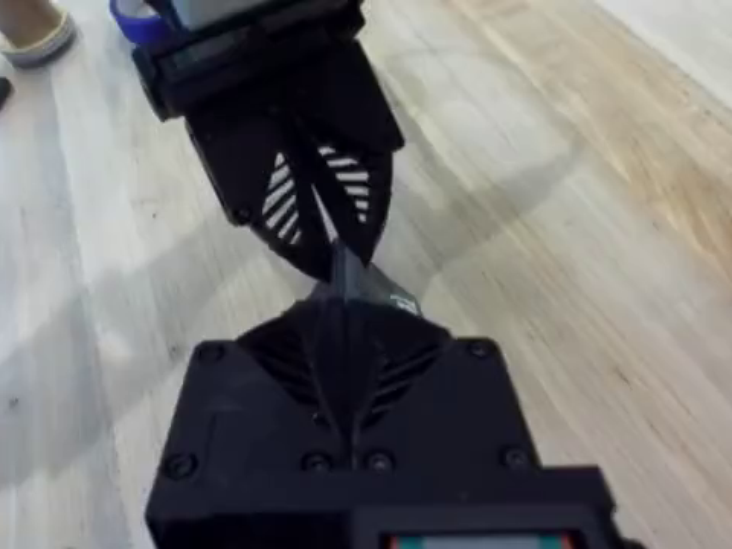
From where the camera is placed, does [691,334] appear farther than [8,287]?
No

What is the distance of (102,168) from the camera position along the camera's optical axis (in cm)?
46.3

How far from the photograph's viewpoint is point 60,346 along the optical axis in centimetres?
38.1

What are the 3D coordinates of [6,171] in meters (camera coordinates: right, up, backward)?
(-0.320, 0.092, -0.482)

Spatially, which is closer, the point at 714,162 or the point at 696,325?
the point at 696,325

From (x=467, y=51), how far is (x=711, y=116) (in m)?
0.183

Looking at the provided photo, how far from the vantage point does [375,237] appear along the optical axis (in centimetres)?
27.2

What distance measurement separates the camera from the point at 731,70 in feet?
1.314

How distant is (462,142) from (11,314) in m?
0.356

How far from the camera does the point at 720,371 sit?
0.303 metres

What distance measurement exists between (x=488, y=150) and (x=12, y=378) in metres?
0.368

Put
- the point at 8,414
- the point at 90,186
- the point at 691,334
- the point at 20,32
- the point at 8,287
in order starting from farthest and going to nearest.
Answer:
the point at 20,32, the point at 90,186, the point at 8,287, the point at 8,414, the point at 691,334

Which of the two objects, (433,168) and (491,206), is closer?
(491,206)

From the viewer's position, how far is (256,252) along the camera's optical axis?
0.392m

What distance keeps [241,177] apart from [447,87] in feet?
0.848

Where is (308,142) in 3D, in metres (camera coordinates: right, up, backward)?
(-0.026, 0.059, -0.249)

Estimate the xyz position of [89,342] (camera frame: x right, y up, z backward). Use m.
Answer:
(-0.191, -0.047, -0.378)

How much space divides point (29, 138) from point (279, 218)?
37.2cm

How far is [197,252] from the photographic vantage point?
0.401 meters

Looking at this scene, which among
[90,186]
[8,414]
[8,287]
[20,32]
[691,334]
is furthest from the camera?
[20,32]

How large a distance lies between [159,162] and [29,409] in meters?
0.211

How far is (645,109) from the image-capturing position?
0.397 meters

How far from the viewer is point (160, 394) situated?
1.148 ft
